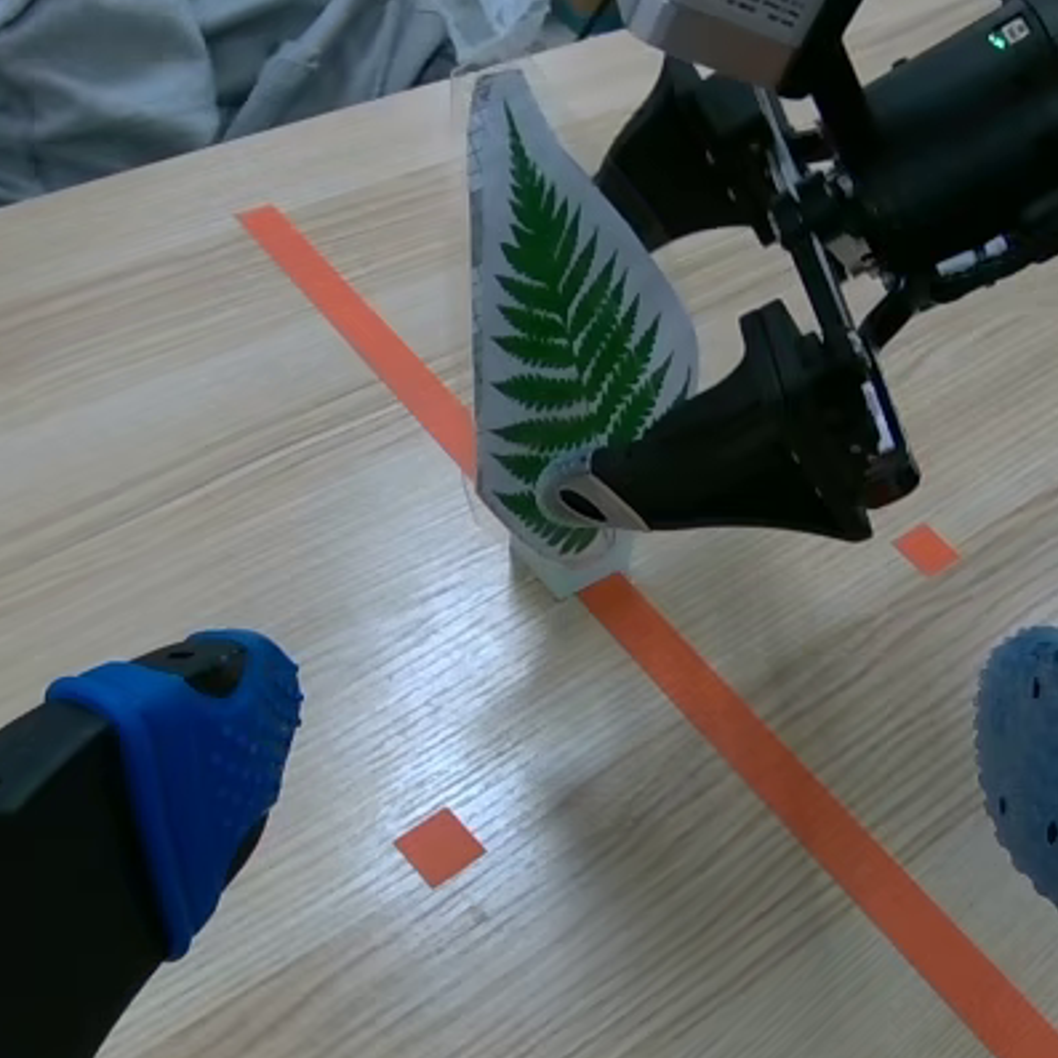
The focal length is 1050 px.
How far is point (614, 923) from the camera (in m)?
0.30
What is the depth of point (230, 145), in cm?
52.0
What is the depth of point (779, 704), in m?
0.35
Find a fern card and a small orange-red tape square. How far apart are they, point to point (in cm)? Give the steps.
Fern card: at (584, 331), depth ≈ 29.1 cm
Small orange-red tape square: at (435, 846), depth ≈ 31.3 cm
Difference in the image plane ≈ 15.4 cm
Depth difference = 31.3 - 29.1 = 2.2 cm
Total distance = √(difference in the image plane² + depth difference²) = √(15.4² + 2.2²) = 15.6 cm
